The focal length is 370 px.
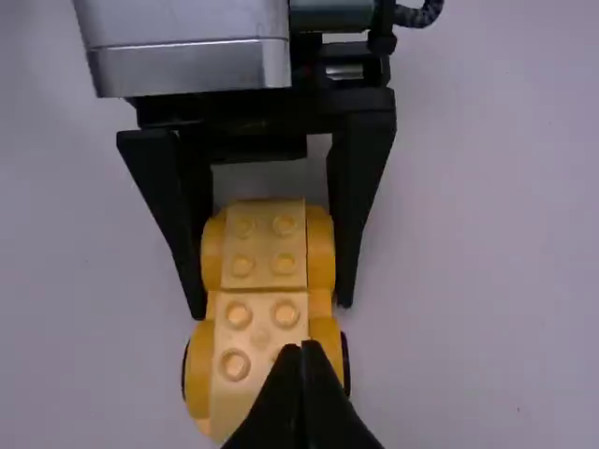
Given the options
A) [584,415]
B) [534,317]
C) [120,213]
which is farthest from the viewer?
[120,213]

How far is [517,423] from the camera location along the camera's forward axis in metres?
0.145

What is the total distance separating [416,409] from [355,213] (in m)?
0.085

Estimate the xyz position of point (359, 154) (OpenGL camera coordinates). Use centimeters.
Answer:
(2.1, 2.7, -13.2)

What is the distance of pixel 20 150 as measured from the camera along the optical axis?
0.753ft

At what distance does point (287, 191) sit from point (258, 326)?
0.099m

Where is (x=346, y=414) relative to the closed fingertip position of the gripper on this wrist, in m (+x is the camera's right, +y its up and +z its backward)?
(0.007, 0.005, 0.036)

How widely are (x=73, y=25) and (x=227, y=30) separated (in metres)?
0.307

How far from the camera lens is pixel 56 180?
0.711ft

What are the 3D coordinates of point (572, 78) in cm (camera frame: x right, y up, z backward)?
(18.2, 10.1, -24.3)

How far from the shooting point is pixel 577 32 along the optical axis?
26.8 cm

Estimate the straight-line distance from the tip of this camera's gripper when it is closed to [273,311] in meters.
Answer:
0.033

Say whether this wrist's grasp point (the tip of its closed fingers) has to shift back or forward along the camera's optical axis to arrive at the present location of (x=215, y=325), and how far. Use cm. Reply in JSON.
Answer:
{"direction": "forward", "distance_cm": 2.9}

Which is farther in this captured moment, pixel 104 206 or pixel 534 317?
pixel 104 206

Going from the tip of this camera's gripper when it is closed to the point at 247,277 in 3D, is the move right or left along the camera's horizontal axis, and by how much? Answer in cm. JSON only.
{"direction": "left", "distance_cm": 2.0}

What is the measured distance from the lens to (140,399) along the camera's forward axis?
0.508 feet

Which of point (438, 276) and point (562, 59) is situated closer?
point (438, 276)

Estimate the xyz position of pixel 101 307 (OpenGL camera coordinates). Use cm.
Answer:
(-9.6, -3.8, -17.6)

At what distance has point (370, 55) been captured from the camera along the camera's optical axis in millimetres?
134

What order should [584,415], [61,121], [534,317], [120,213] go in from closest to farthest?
[584,415], [534,317], [120,213], [61,121]

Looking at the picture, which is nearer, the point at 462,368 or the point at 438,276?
the point at 462,368

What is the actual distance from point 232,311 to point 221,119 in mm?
68

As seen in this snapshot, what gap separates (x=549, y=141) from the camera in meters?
0.217

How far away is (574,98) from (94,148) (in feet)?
1.007

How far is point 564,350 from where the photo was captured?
0.519 feet

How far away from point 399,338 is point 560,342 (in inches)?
2.77

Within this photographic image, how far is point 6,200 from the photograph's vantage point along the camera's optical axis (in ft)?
0.690
